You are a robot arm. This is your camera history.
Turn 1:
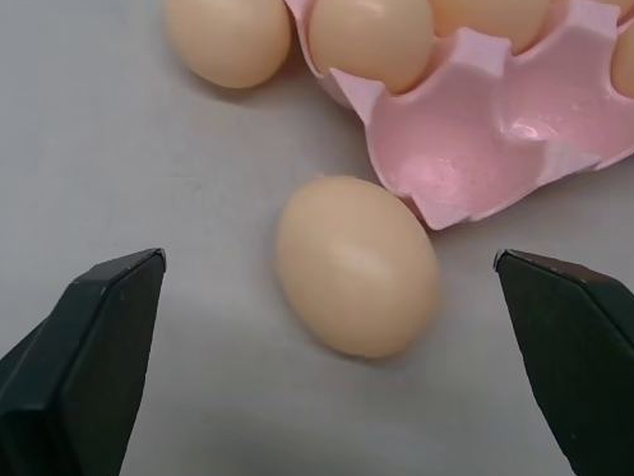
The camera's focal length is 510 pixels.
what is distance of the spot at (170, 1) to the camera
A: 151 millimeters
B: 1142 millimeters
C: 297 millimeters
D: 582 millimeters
A
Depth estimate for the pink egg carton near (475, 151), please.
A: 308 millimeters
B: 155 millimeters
B
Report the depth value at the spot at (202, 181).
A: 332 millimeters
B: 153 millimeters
B
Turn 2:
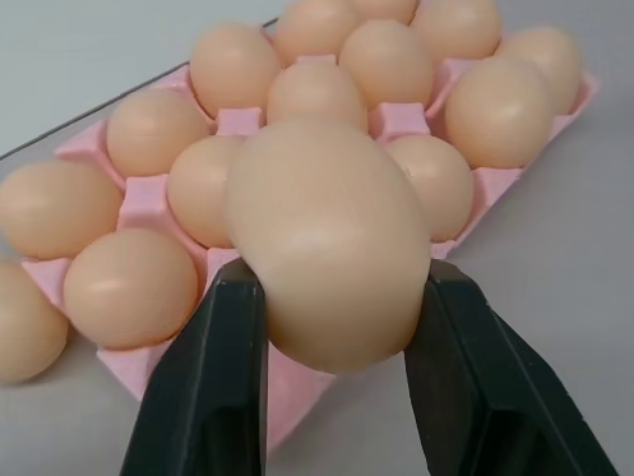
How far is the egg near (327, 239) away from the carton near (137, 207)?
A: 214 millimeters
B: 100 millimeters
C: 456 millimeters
B
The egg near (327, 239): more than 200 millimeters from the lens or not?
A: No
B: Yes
A
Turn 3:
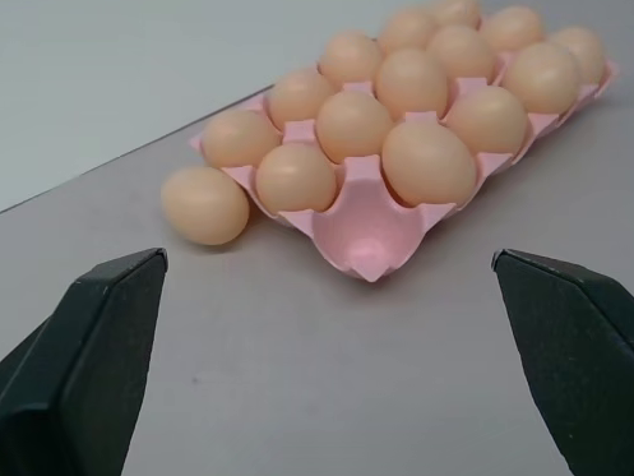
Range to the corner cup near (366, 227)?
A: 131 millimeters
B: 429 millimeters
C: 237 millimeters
C
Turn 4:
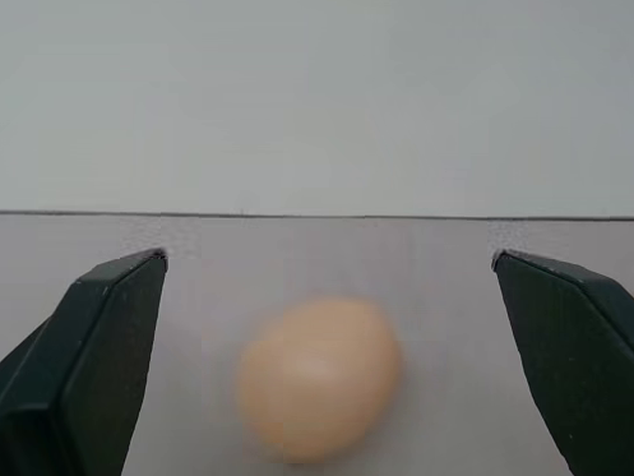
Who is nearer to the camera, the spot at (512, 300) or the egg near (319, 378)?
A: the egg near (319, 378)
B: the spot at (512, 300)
B
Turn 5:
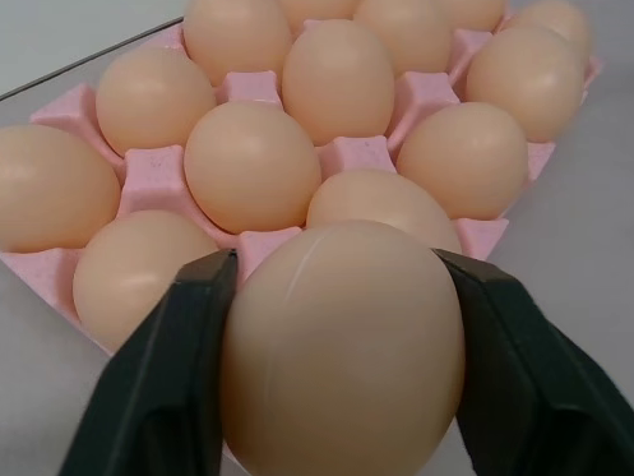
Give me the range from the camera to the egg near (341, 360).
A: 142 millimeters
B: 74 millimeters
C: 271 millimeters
B
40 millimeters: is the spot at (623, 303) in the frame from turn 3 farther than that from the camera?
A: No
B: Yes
B
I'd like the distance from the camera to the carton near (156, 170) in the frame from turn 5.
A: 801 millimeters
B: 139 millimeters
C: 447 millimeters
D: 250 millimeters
B
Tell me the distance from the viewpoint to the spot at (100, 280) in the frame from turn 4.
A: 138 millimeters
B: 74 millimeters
B
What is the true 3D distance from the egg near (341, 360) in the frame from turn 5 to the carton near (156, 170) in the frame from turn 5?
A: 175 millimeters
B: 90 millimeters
B
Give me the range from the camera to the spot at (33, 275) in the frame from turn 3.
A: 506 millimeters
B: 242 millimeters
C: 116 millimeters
B
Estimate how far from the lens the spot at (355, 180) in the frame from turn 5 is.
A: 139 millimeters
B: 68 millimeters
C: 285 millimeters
A
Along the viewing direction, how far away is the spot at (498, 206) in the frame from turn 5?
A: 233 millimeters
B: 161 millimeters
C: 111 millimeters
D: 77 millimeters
B
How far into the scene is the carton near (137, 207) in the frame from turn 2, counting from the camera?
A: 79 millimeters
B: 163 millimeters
B
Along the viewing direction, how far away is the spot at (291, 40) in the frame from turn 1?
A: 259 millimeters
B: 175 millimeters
B
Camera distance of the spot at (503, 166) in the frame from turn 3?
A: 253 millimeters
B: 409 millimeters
A
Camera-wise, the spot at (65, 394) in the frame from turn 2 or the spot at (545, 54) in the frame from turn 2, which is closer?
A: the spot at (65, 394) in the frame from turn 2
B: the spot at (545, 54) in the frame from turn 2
A
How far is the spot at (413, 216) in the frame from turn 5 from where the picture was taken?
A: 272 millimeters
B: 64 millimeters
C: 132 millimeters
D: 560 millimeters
C
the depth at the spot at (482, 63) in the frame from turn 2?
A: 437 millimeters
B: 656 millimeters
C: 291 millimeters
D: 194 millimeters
D
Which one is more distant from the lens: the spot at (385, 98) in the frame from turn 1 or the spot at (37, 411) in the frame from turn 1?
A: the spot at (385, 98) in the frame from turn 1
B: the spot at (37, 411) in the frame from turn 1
A
